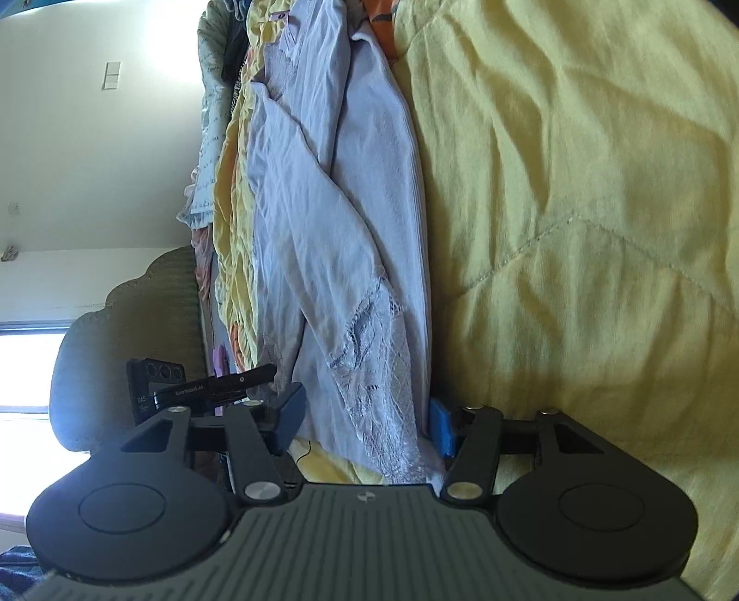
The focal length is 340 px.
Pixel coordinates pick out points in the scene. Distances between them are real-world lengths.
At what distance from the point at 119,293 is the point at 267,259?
1770mm

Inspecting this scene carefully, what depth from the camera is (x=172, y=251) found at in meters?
2.042

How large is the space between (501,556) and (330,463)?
23.4 cm

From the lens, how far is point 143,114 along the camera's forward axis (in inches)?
58.01

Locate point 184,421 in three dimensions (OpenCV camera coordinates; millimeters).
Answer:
(-46, 28, 77)

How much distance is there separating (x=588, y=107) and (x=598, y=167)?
0.020 m

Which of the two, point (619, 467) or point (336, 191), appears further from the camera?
point (336, 191)

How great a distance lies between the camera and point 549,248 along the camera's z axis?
9.5 cm

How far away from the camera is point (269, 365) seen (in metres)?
0.328

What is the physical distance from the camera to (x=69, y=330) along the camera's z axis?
4.130 feet

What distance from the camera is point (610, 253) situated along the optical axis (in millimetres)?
76

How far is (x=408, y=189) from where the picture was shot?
0.151m

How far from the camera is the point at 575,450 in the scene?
0.072m

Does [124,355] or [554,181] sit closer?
[554,181]

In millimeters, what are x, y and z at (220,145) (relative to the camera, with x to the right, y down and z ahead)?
(-420, -478, 856)

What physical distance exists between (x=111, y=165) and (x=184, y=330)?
118.8 centimetres

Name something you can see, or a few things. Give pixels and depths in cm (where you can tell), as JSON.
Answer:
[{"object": "lace hem", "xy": [379, 370]}, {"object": "padded headboard", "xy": [139, 324], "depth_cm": 149.6}]
